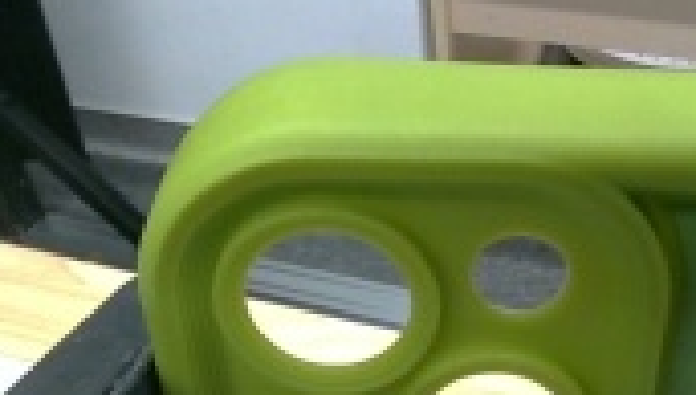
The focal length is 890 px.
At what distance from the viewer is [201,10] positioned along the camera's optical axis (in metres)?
1.67

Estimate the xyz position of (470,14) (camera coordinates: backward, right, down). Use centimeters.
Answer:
(-146.1, 20.4, -30.1)

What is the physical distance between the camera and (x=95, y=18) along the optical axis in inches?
71.27

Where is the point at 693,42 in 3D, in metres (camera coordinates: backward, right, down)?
(-1.297, 0.528, -0.239)

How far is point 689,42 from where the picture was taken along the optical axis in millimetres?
1300

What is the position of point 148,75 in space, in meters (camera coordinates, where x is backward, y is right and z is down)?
(-1.833, -0.376, -0.235)

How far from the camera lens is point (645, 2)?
4.266 feet

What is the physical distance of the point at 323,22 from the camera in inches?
61.49

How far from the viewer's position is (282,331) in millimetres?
502

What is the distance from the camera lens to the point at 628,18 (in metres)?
1.33

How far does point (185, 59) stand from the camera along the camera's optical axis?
1.76 metres

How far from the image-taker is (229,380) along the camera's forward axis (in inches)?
2.77
